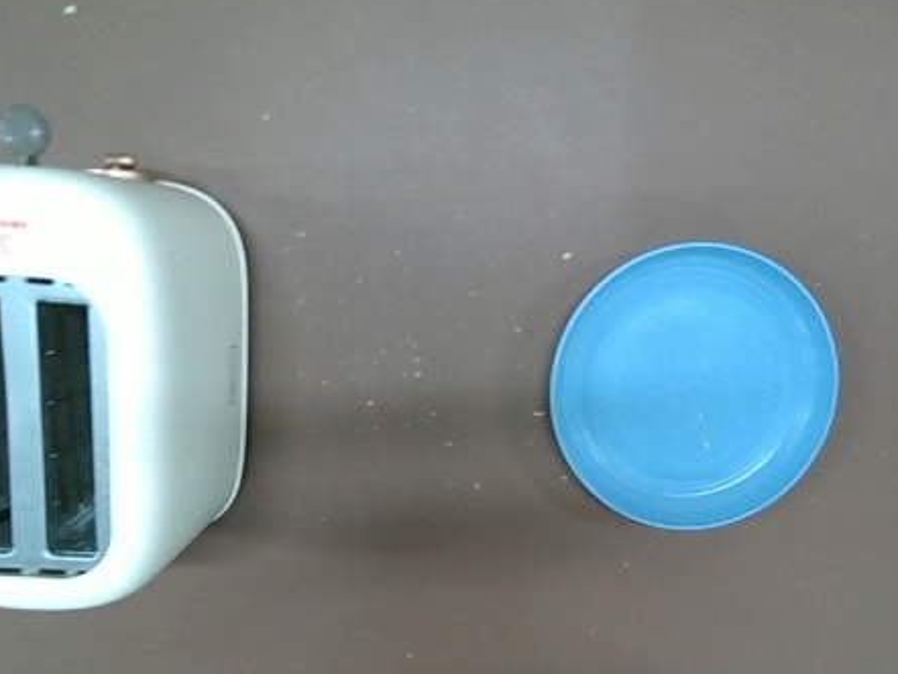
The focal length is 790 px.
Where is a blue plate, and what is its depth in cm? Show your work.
Pixel: (693, 375)
Edge pixels: (550, 385), (837, 385)
Size in the image = 837 - 550 = 287 px
Real size: about 19.9 cm
Depth = focal length * real size / size in the image = 790 * 19.9 / 287 = 54.8 cm
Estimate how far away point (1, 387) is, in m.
0.408
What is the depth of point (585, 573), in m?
0.583
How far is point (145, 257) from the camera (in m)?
0.375
